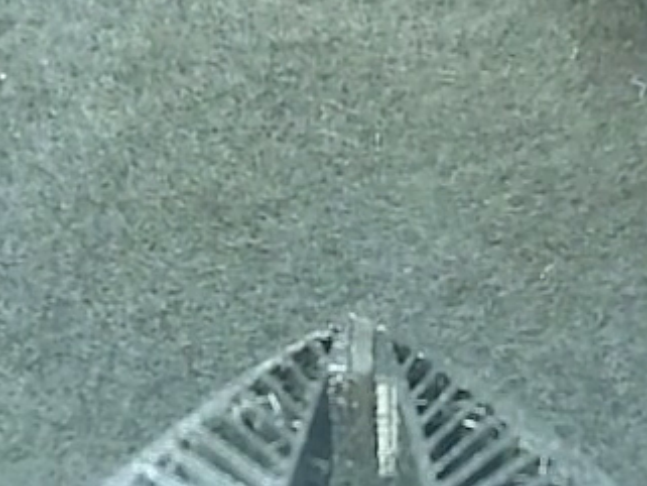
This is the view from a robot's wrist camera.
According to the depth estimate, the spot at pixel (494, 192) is 145 mm from the camera.
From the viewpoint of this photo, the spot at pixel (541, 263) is 143 mm away.
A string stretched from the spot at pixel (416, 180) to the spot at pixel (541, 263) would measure 24 mm.
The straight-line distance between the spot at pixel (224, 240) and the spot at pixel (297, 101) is 26 mm.
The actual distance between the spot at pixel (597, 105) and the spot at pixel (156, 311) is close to 79 mm.
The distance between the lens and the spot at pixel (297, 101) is 151 mm.
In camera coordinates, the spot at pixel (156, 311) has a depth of 153 mm.
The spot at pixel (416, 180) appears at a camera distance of 147 mm.
